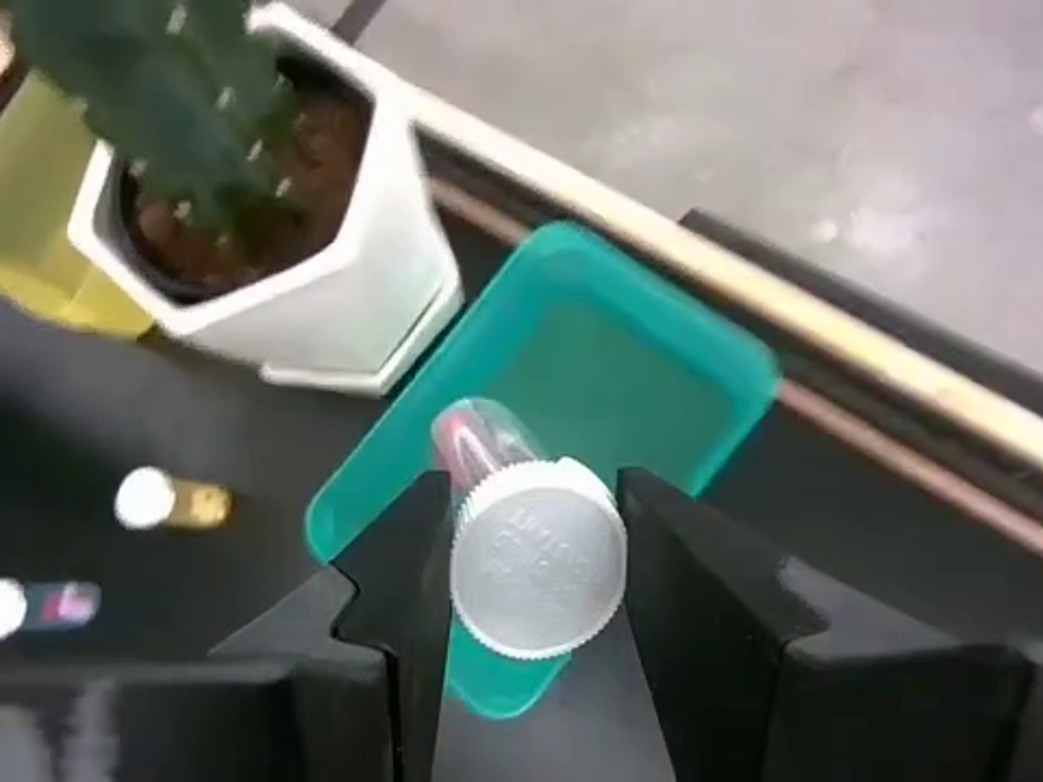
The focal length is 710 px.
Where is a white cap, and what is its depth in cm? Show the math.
Location: (539, 552)
Endpoints: (538, 461), (538, 659)
Size in pixels = 659 - 461 = 198 px
Real size ≈ 2.9 cm
Depth = focal length × real size / size in pixels = 710 × 2.9 / 198 = 10.4 cm
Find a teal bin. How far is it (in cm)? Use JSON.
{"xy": [637, 381], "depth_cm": 34.6}
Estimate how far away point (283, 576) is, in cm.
36.9
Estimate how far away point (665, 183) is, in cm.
115.5
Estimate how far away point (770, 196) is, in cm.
111.2
